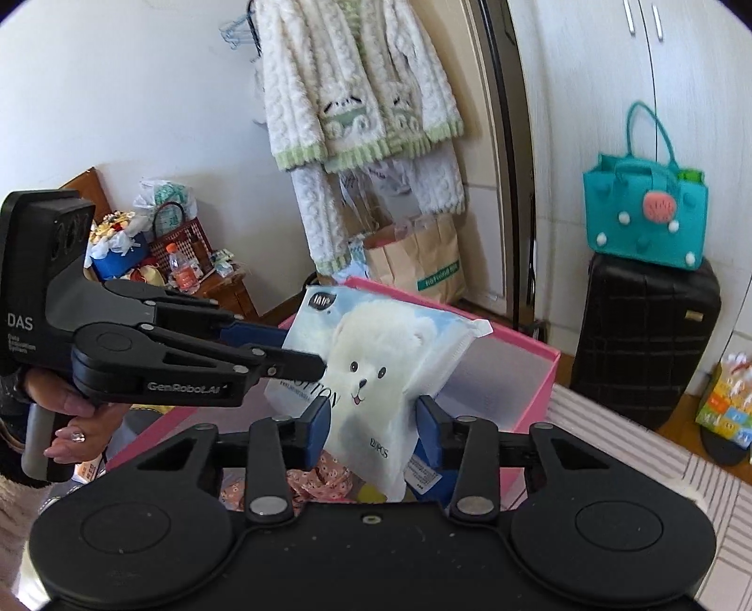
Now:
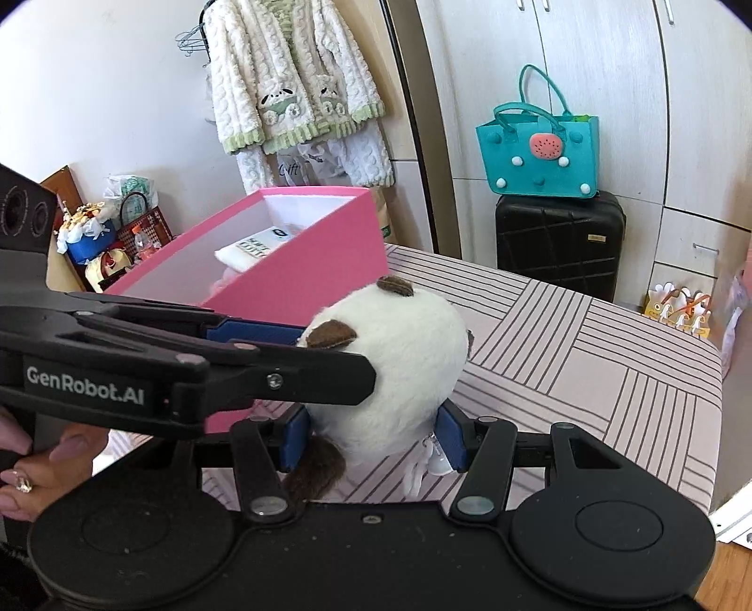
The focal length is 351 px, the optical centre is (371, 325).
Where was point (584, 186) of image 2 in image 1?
[689, 256]
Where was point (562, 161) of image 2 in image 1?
[672, 226]
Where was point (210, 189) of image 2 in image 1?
[256, 199]
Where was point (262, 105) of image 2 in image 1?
[325, 114]
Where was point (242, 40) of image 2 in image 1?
[302, 34]
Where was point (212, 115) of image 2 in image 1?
[262, 119]
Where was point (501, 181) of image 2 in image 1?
[602, 238]
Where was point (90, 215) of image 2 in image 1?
[118, 227]
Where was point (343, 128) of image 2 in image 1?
[417, 147]
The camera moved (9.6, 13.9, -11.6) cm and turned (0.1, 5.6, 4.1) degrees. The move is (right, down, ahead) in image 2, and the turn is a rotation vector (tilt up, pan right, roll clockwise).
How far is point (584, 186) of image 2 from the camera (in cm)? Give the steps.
Match in image 1: (689, 256)
Lens distortion: too large to triangulate
Depth by eye ≈ 66.4 cm
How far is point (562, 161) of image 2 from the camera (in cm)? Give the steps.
Match in image 1: (672, 226)
Lens distortion: too large to triangulate
Depth by eye ≈ 65.3 cm
